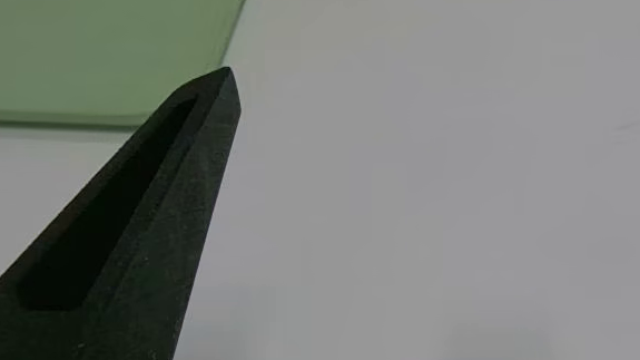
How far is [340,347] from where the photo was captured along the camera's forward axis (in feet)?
0.864

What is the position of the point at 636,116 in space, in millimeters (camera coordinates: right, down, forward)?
(149, -29, 321)

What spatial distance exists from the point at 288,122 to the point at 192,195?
236mm

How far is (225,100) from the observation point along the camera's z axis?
117 mm

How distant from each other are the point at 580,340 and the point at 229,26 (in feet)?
0.773

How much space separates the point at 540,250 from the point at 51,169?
20.9cm

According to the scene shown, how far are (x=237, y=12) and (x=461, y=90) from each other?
131 mm

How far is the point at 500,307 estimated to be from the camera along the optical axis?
266mm

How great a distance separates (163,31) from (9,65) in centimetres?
7.2

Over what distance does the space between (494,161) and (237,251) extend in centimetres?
11.5

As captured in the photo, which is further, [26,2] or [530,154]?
[26,2]

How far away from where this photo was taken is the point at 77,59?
14.85 inches

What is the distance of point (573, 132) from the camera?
0.318 meters

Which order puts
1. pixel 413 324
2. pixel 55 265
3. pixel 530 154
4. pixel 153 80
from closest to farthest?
1. pixel 55 265
2. pixel 413 324
3. pixel 530 154
4. pixel 153 80

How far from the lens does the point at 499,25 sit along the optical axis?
0.374m

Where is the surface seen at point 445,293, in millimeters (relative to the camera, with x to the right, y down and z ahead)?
(48, 43, 272)

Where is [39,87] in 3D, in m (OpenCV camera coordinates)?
(-0.130, -0.045, 0.366)

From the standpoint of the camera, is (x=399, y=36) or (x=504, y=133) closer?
(x=504, y=133)

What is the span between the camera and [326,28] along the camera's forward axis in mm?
381

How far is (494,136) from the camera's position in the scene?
1.056ft

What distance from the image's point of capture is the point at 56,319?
0.254 feet

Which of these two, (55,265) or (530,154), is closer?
(55,265)

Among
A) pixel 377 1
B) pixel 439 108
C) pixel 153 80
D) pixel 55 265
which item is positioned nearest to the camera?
pixel 55 265
